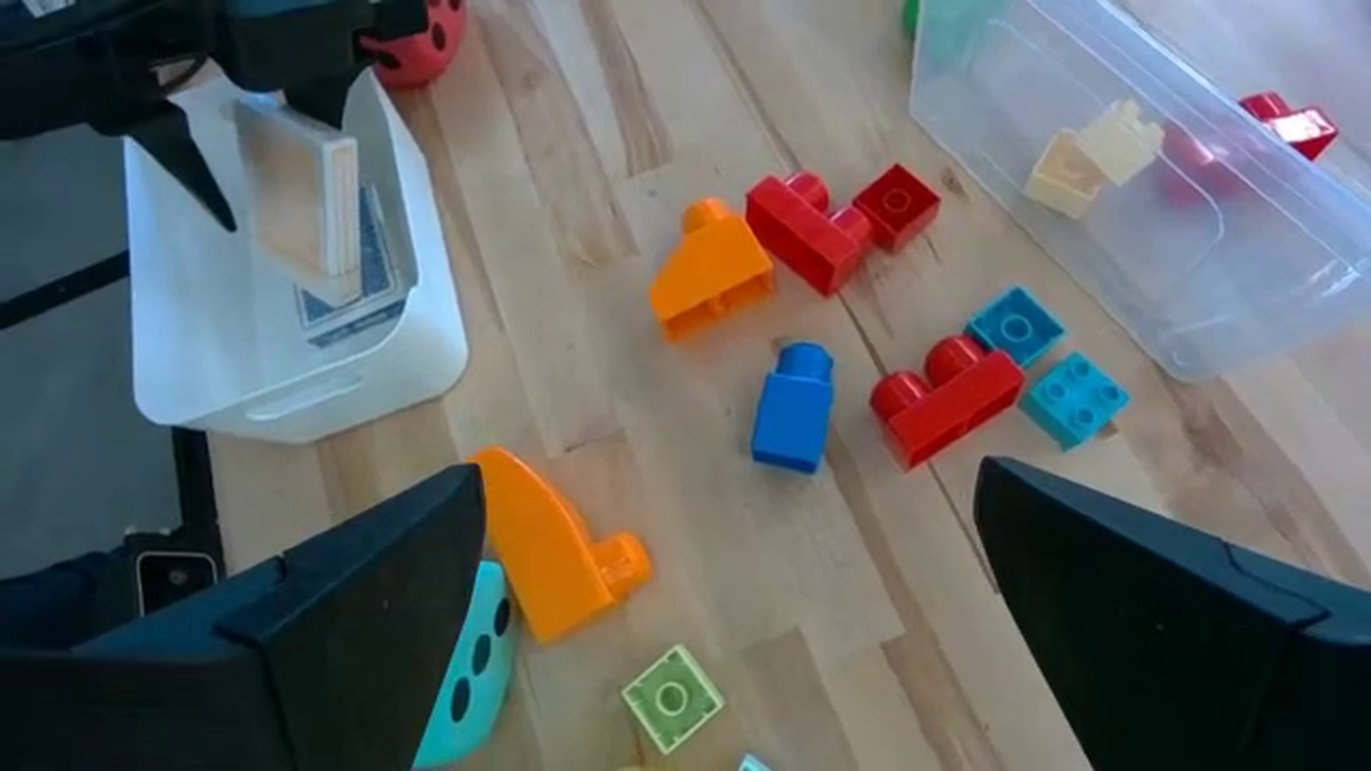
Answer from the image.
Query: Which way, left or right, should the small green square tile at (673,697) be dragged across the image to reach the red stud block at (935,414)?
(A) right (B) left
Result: (A) right
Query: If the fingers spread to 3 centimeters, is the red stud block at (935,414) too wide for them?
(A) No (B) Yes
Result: (B) Yes
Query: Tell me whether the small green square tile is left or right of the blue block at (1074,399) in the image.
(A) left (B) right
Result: (A) left
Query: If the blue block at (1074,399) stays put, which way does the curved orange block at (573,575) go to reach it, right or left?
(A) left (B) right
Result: (B) right
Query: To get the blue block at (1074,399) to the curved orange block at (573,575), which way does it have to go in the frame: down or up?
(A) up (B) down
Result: (B) down
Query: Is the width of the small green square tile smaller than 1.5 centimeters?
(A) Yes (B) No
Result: (B) No
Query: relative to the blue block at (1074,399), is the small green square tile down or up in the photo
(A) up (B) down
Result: (B) down
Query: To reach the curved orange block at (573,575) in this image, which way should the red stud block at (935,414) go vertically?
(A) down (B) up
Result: (A) down
